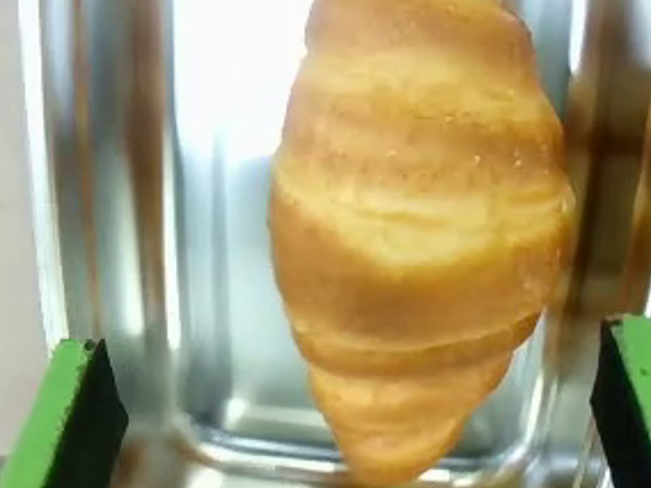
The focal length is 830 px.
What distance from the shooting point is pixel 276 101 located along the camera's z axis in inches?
7.93

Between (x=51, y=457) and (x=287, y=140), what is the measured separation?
0.076 metres

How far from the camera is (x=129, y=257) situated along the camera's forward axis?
20.0cm

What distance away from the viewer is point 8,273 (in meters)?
0.231

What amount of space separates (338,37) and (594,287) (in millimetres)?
88

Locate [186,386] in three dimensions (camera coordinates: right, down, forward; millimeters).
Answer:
(-40, 41, 235)

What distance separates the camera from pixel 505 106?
0.151m

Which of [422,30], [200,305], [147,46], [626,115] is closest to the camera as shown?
[422,30]

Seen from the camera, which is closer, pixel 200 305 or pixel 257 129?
pixel 257 129

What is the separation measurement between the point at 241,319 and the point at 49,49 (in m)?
0.102

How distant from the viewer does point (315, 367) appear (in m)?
0.183

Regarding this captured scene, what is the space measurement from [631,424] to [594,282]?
74mm

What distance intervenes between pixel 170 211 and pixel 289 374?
59mm

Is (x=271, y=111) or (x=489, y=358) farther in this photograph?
(x=271, y=111)

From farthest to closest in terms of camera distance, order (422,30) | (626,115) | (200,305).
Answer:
(200,305), (626,115), (422,30)

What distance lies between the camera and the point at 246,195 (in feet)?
0.699

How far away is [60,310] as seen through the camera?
172mm

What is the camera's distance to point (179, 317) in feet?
0.746

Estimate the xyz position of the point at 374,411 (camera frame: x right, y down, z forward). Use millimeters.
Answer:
(11, 37, 182)

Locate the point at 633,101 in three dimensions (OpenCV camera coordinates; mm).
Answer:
(65, -29, 165)

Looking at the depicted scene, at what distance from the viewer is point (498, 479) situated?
23.4 centimetres

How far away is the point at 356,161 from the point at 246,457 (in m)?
0.123
